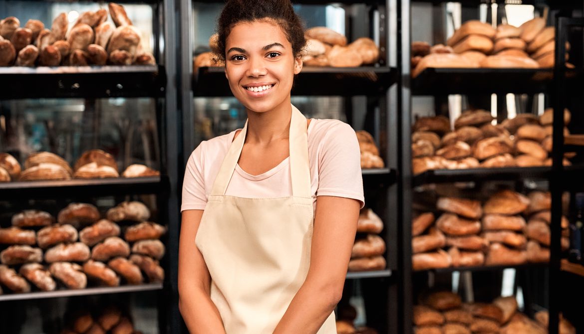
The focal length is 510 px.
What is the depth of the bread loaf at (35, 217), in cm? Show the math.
Edge pixels: (11, 219), (54, 218)
Real size ≈ 17.8 cm
Apparent size = √((54 − 11)² + (219 − 218)²) = 43 px
Depth = focal length × real size ÷ apparent size = 510 × 17.8 ÷ 43 = 211.1 cm
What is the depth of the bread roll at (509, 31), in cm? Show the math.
Edge pixels: (495, 35), (521, 31)
Real size ≈ 12.7 cm
Apparent size = √((521 − 495)² + (35 − 31)²) = 26 px
Depth = focal length × real size ÷ apparent size = 510 × 12.7 ÷ 26 = 249.1 cm
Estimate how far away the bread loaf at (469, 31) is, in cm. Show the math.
Edge pixels: (447, 39), (496, 31)
Real size ≈ 23.7 cm
Apparent size = √((496 − 447)² + (39 − 31)²) = 50 px
Depth = focal length × real size ÷ apparent size = 510 × 23.7 ÷ 50 = 241.7 cm
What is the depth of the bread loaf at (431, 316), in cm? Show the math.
Edge pixels: (413, 316), (444, 316)
Real size ≈ 14.3 cm
Apparent size = 444 − 413 = 31 px
Depth = focal length × real size ÷ apparent size = 510 × 14.3 ÷ 31 = 235.3 cm
